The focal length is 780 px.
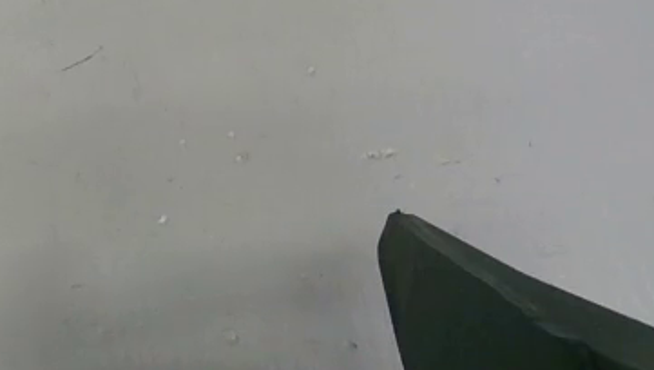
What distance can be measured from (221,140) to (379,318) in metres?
0.062

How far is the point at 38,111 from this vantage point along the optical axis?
0.212 m

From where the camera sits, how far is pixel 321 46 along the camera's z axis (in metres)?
0.225

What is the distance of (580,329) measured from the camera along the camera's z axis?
0.325ft

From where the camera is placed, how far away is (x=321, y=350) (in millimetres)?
203

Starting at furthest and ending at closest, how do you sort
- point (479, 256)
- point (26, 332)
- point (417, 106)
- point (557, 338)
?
point (417, 106) > point (26, 332) > point (479, 256) > point (557, 338)

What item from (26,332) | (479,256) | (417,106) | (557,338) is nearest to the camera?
(557,338)

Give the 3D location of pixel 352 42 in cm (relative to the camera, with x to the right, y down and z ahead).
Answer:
(0.6, -4.0, 22.6)

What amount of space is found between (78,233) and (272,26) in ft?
0.265

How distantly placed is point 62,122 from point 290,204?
0.068 metres

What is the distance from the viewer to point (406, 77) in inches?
8.85

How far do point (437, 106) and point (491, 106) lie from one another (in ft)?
0.047

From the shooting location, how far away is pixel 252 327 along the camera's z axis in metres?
0.202

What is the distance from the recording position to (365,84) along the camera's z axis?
0.223m

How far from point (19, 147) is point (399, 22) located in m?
0.114

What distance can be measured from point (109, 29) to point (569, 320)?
0.161 m

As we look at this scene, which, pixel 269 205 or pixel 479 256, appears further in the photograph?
pixel 269 205

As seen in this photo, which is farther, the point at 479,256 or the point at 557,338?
the point at 479,256

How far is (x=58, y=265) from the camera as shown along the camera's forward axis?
0.201 m

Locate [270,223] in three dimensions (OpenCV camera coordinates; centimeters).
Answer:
(-1.6, 1.0, 21.0)

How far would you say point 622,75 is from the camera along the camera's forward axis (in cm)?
23.0

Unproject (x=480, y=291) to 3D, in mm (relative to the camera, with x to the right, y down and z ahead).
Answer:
(20, 14, 113)
